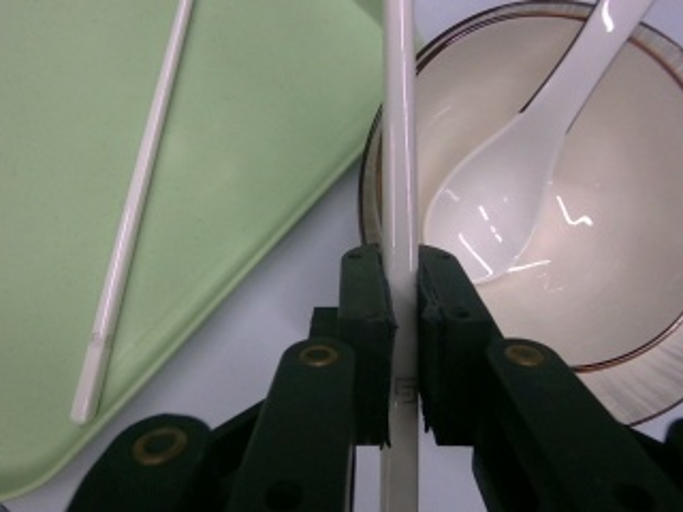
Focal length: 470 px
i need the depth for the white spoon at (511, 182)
Estimated at 17.7 cm.
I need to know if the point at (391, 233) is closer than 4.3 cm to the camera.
no
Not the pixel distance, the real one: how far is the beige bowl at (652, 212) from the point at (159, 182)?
Looks like 19.7 cm.
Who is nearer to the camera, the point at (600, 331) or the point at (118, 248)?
The point at (600, 331) is closest.
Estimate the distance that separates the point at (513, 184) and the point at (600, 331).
About 6.2 cm.
